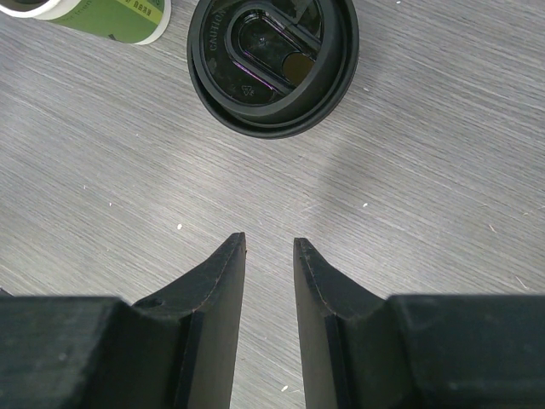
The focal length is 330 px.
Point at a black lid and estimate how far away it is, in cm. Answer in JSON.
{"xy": [273, 63], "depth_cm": 15.9}
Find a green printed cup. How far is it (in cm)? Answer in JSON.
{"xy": [134, 21], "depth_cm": 25.4}
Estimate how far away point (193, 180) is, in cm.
30.9
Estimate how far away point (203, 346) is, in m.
0.062
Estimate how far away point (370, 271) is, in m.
0.280
